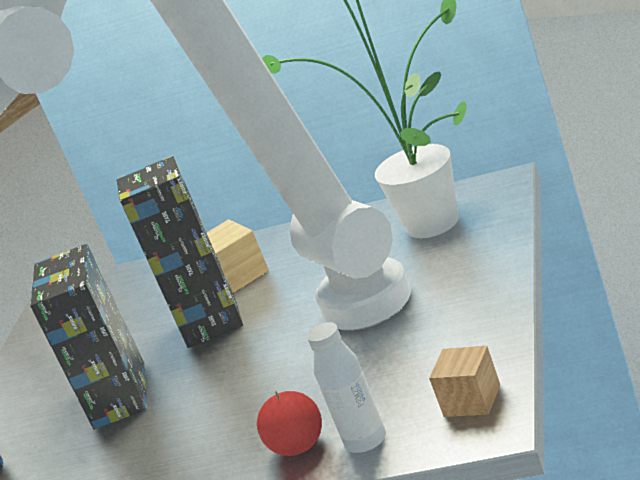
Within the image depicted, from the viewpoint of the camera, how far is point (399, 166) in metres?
1.68

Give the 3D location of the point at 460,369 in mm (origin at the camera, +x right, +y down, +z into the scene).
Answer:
(133, 123, 1332)

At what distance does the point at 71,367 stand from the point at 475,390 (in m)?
0.46

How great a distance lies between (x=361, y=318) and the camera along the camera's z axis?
1541 millimetres

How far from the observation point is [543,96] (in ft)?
6.59

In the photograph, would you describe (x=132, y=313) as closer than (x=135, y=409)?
No

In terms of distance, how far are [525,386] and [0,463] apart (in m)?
0.59

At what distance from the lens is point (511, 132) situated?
2.04 m

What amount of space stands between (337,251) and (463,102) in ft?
0.83

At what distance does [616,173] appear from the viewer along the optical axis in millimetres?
3481

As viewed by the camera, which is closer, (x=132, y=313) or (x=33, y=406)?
(x=33, y=406)

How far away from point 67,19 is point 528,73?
67.1 centimetres

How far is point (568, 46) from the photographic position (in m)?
4.28

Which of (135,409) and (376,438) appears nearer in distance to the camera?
(376,438)

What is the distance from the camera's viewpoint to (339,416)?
1337 millimetres

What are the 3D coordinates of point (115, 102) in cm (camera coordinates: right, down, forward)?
(-30.6, -20.6, 210.2)

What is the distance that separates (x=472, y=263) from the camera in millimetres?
1595
